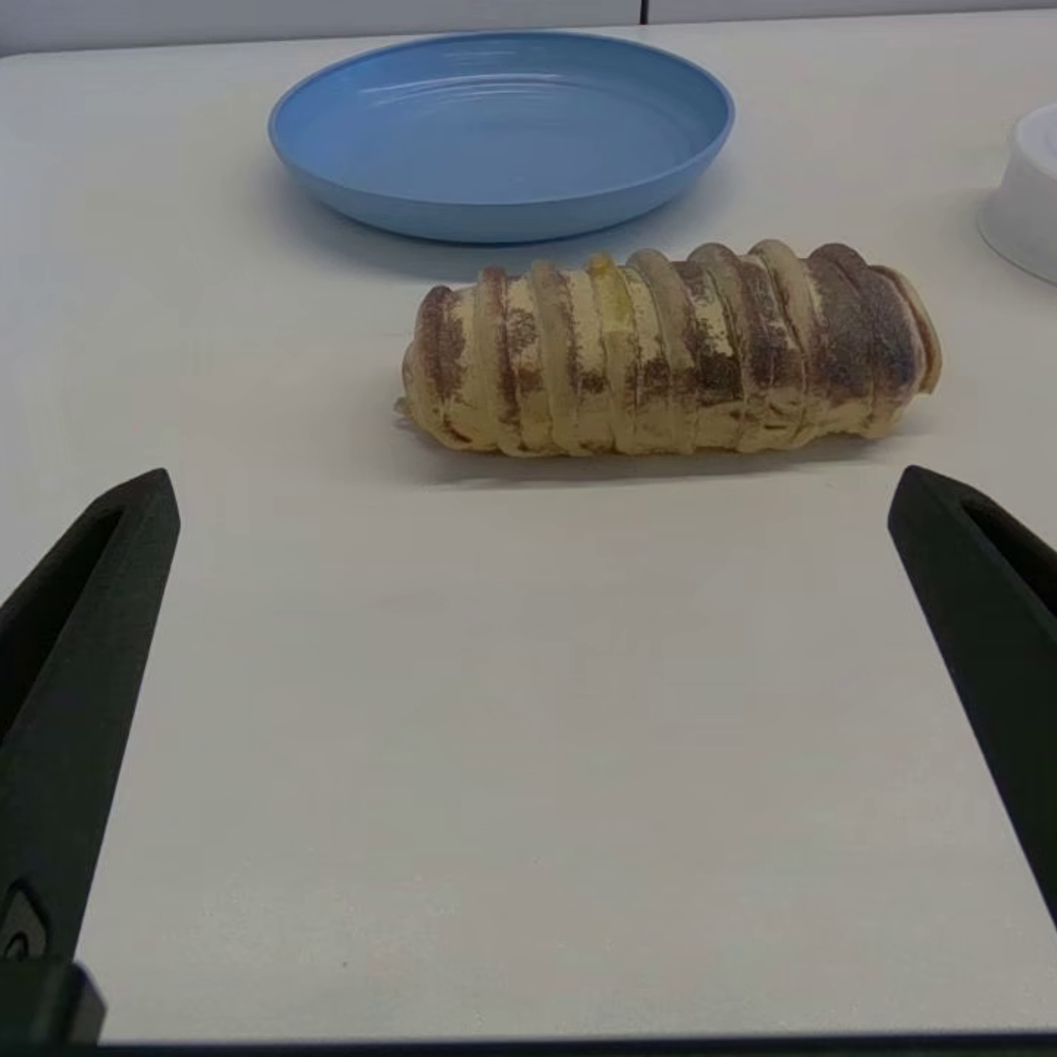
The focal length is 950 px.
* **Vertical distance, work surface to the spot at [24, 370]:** 0 cm
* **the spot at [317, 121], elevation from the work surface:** 2 cm
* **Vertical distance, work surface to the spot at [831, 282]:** 4 cm
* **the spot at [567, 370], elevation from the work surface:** 3 cm
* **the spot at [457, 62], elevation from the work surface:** 2 cm
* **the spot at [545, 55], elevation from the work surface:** 2 cm
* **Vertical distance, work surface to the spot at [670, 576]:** 0 cm
